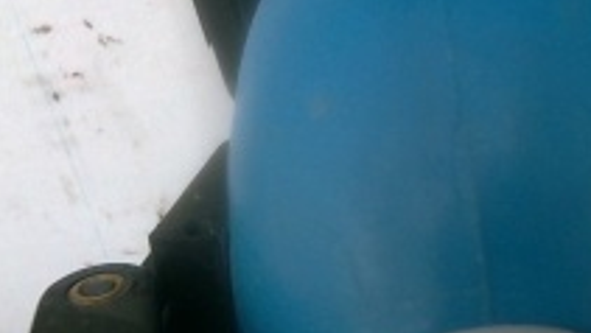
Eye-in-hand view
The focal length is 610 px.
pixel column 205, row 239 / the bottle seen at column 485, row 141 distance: 38 millimetres
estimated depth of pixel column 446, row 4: 72 millimetres
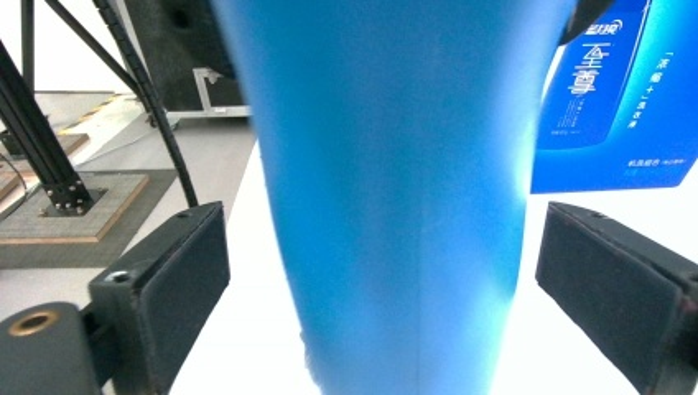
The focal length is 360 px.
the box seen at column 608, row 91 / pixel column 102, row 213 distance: 1562 millimetres
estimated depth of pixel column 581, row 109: 258 millimetres
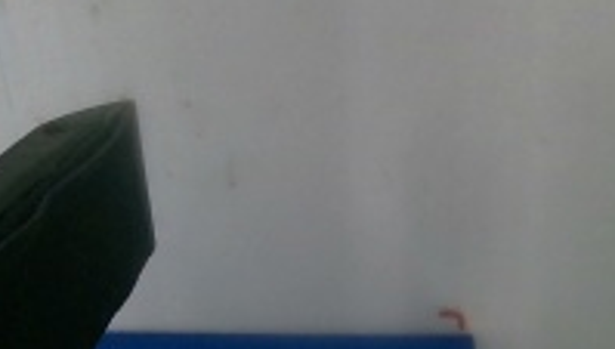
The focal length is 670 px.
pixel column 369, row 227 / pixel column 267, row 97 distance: 58 millimetres
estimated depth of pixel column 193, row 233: 253 millimetres
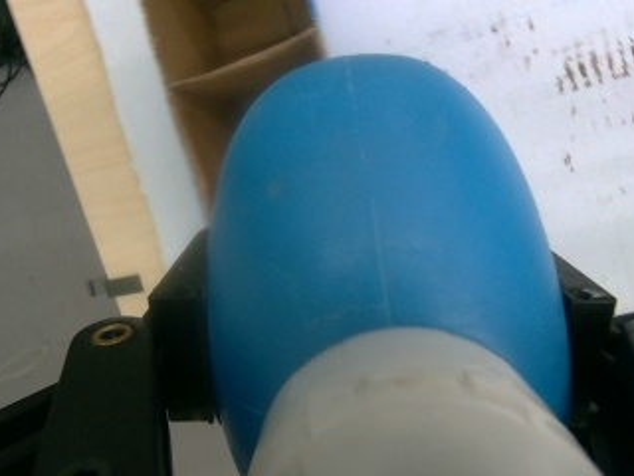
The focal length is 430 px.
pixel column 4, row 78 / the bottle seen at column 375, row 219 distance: 1422 millimetres
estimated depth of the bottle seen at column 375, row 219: 70 millimetres
